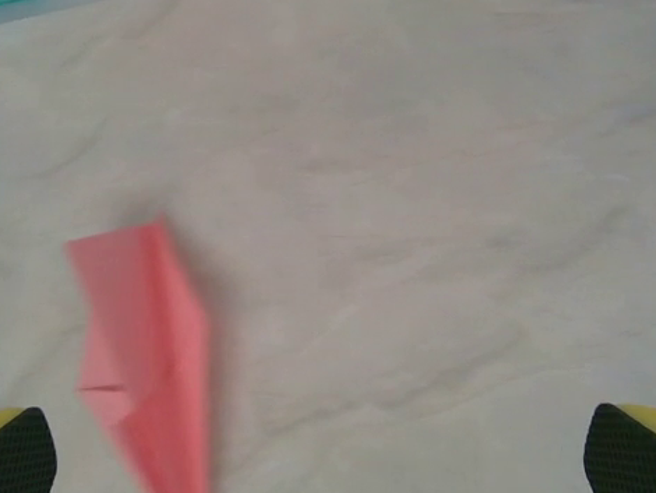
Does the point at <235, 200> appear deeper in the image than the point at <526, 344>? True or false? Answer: true
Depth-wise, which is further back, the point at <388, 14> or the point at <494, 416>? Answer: the point at <388, 14>
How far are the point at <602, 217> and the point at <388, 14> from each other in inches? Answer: approximately 7.7 inches
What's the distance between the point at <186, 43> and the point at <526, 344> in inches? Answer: approximately 12.2 inches
